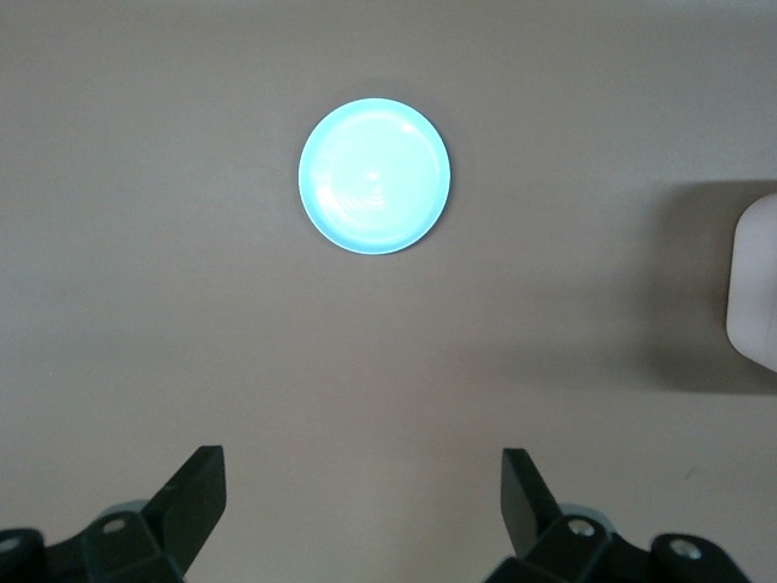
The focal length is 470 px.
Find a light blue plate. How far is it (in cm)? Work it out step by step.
Position in the image: (373, 163)
Edges: (374, 98), (374, 253)
Size in pixels = 253 − 98 = 155 px
Physical size ≈ 18.4 cm
Depth = focal length × physical size / size in pixels = 470 × 18.4 / 155 = 55.8 cm
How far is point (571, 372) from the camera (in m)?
0.59
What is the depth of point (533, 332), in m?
0.59
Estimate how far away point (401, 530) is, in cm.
64.5
